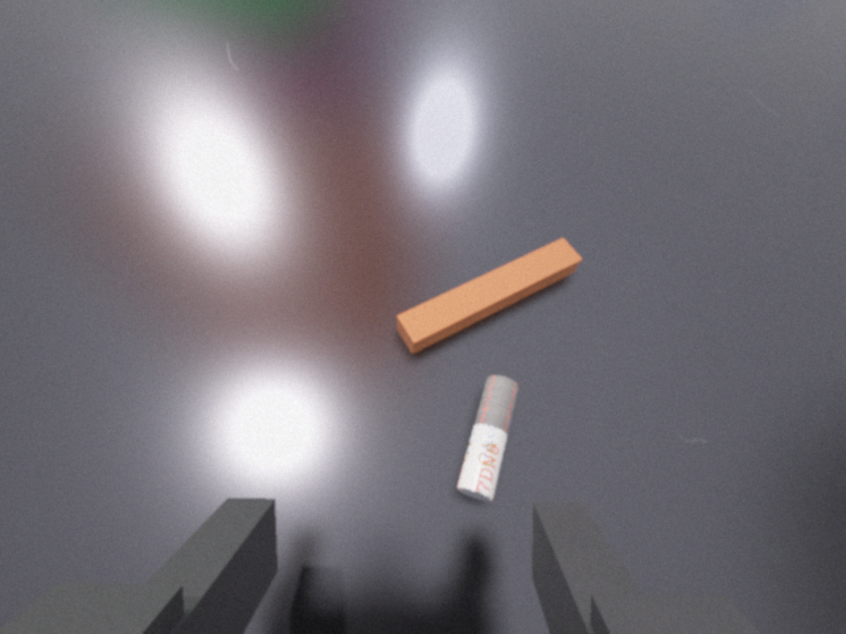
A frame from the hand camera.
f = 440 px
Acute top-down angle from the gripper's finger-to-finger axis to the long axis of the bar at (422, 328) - 32°
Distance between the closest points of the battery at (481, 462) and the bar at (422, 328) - 1 inch
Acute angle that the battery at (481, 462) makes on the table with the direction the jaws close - 73°
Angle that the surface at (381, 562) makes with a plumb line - 90°
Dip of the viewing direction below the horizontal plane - 60°
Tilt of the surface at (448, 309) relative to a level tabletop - 0°
